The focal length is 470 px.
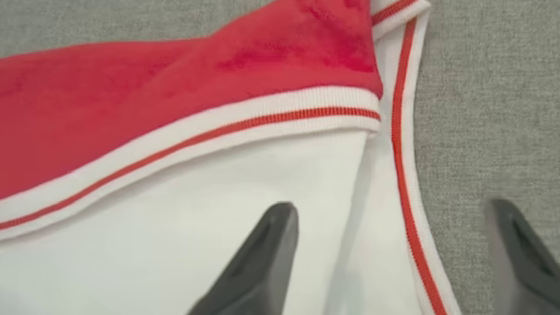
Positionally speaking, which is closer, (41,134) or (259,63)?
(259,63)

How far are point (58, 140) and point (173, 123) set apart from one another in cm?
5.4

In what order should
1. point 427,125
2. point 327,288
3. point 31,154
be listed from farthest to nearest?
point 31,154 > point 427,125 > point 327,288

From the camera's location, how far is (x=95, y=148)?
182mm

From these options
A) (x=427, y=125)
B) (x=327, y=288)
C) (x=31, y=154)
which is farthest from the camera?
(x=31, y=154)

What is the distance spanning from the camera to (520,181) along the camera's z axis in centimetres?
14.4

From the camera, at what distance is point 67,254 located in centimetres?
16.8

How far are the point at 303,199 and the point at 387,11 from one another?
0.074 m

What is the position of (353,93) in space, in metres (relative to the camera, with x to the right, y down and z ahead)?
(0.024, -0.021, 0.150)

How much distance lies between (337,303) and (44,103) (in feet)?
0.469

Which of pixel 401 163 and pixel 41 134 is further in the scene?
pixel 41 134

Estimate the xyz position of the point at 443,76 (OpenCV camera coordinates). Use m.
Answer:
(0.061, -0.030, 0.167)

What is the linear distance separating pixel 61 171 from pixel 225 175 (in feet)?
0.209

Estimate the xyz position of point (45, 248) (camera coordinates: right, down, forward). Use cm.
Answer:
(-7.7, 3.1, 17.2)

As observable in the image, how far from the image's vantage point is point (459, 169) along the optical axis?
0.152 metres

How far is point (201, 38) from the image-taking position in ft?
0.642

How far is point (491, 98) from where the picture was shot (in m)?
0.158

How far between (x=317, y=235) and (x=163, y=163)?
0.057 metres

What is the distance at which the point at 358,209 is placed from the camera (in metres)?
0.151

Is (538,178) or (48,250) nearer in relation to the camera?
(538,178)

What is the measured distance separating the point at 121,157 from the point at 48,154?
3.6 centimetres

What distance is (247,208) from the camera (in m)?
0.155

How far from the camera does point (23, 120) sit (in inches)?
8.10
